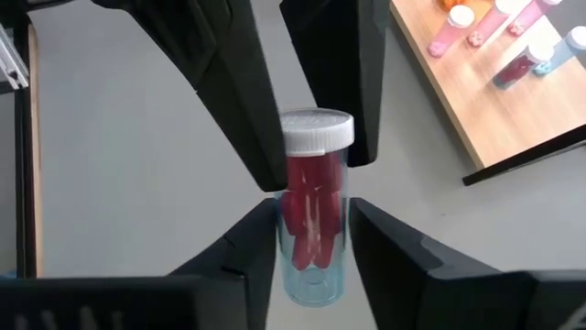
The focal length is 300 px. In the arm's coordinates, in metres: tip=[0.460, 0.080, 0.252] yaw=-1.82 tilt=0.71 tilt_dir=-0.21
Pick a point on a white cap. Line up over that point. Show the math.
White cap: pixel (318, 128)
Where the gripper would land: (320, 214)
Offset right in the image ≈ -0.002 m
Offset up in the image ≈ 0.016 m
Image right, in the arm's axes = (cos(yaw), sin(yaw)) = (cos(-1.82), sin(-1.82)) = (-0.247, -0.969)
Image up, in the arm's axes = (-sin(yaw), cos(yaw)) = (0.969, -0.247)
Move = offset right × image right + offset up × image up = -0.002 × (-0.247, -0.969) + 0.016 × (0.969, -0.247) = (0.016, -0.002) m
New position = tip + move = (0.460, 0.080) + (0.016, -0.002) = (0.476, 0.078) m
Length of the move = √(0.016² + (-0.002)²) = 0.016 m
Lined up already (within 0.02 m)? 0.016 < 0.02, so yes
